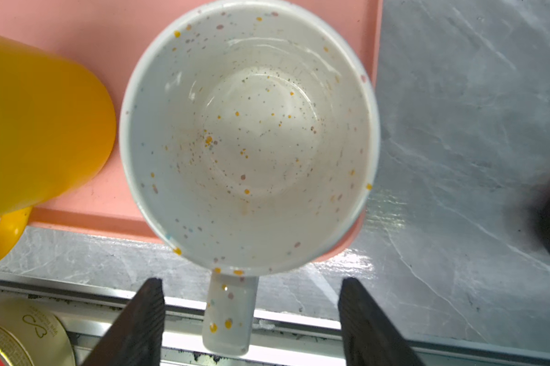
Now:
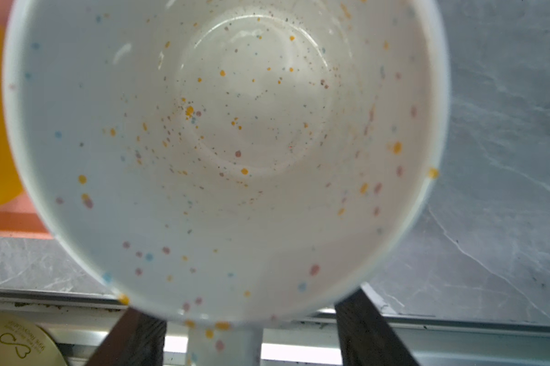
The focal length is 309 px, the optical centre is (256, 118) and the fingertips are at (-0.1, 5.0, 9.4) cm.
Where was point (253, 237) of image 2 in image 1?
[256, 231]
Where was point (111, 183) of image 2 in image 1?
[165, 181]
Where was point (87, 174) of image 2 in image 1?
[155, 172]
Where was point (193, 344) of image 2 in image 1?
[213, 294]
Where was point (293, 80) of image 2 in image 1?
[290, 125]
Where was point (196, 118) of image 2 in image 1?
[213, 146]
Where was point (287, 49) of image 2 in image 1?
[287, 101]
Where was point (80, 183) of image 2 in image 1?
[151, 177]
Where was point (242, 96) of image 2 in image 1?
[250, 133]
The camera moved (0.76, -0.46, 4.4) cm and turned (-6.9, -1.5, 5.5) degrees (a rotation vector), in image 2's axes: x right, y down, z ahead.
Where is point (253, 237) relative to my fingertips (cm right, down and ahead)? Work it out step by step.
Match in image 1: (256, 231)
Lens distortion: small
Without the rotation = (256, 231) rotated by (6.9, 1.5, -5.5) degrees = (273, 190)
Disparity in y = 190 - 237 = -47 px
Pixels from centre = 190 - 118 = 72 px
Depth = (focal length * move down - pixels from centre * move ahead) / disparity = (309 * (-0.46) - 72 * 4.4) / (-47) = (-142.14 - 316.8) / (-47) = -458.94 / (-47) = 9.8 cm
Right of the camera ~ -0.1 cm
Down from the camera ~ 3.5 cm
From the fingertips = (right, down, depth) - fingertips = (-0.1, 3.5, 9.8) - (-0.1, 5.0, 9.4) = (0.0, -1.5, 0.4) cm
Between the fingers? maybe
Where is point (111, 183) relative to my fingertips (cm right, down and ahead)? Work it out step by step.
Match in image 1: (165, 181)
Lens distortion: small
Without the rotation = (165, 181) rotated by (6.9, 1.5, -5.5) degrees = (180, 151)
Disparity in x = 180 - 111 = 69 px
Pixels from centre = 180 - 256 = -76 px
Depth = (focal length * move right - pixels from centre * move ahead) / disparity = (309 * 0.76 - (-76) * 4.4) / 69 = (234.84 - (-334.4)) / 69 = 569.24 / 69 = 8.2 cm
Right of the camera = (x - centre x) * depth / focal length = (111 - 256) * 8.2 / 309 = -3.8 cm
Down from the camera = (y - centre y) * depth / focal length = (183 - 118) * 8.2 / 309 = 1.7 cm
From the fingertips = (right, down, depth) - fingertips = (-3.8, 1.7, 8.2) - (-0.1, 5.0, 9.4) = (-3.7, -3.3, -1.2) cm
Between the fingers? no
